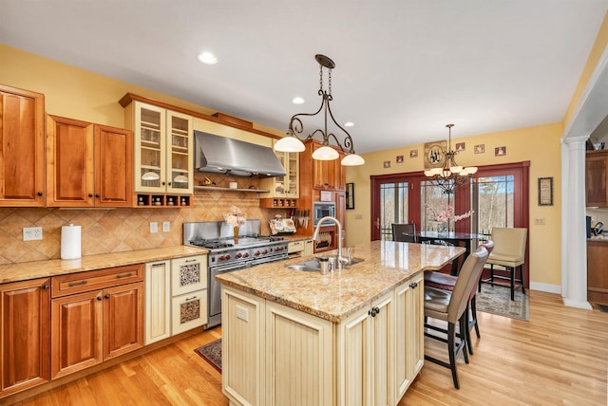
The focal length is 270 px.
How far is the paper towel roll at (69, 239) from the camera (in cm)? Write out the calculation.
Endpoints: (71, 224), (71, 259)
Real size ≈ 32.3 cm
Size in the image = 259 − 224 = 35 px
Depth = focal length × real size / size in the image = 270 × 32.3 / 35 = 249.2 cm
